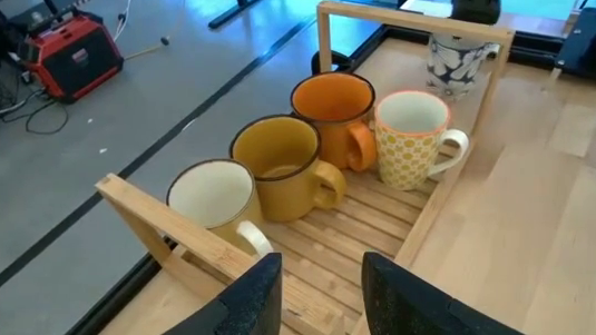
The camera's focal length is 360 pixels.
Prompt: From the camera's point of view, which way should the gripper move to get away from the white mug @ (213, 197), left or right? Format: JSON
Response: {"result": "right"}

Prompt: Moving the white mug @ (213, 197) only sideways to close the gap with the orange mug @ (334, 95), does it go right or left? Format: JSON
Response: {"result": "right"}

Prompt: Which of right or left would make the claim 'the orange mug @ (334, 95) isn't on the gripper's ___' a lie, judging by the camera view? Format: JSON
Response: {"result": "right"}

Prompt: Cutting away the image from the top down, is the amber mug @ (275, 147) gone before the orange mug @ (334, 95)? Format: JSON
Response: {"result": "no"}

